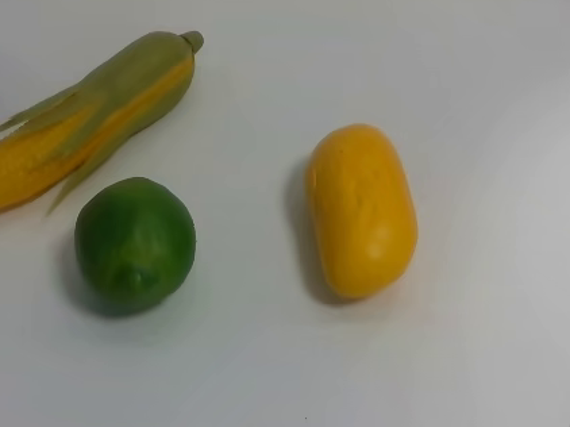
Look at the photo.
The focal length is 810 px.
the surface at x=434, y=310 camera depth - 45.6 centimetres
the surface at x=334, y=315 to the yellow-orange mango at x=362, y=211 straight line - 6.0 centimetres
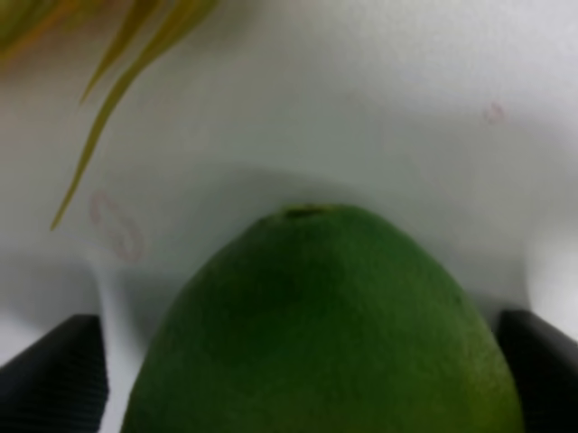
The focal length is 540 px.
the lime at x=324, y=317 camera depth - 8.3 centimetres
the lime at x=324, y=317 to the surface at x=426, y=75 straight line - 4.8 centimetres
